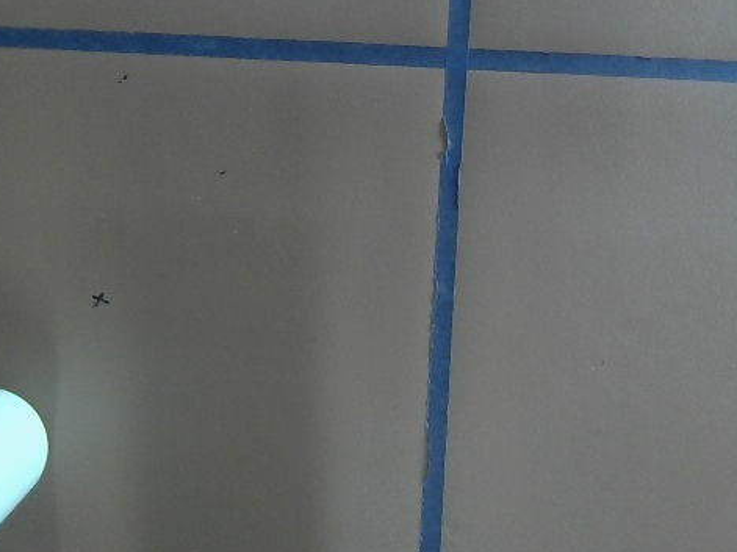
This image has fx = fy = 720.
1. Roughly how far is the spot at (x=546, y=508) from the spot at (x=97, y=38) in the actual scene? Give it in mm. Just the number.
313
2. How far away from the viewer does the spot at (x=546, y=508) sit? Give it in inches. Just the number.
13.9
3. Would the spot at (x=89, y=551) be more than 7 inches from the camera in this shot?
yes
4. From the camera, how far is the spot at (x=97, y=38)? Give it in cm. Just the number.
34.6
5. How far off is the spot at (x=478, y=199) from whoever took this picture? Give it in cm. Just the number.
34.3
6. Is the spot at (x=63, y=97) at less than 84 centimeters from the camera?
yes
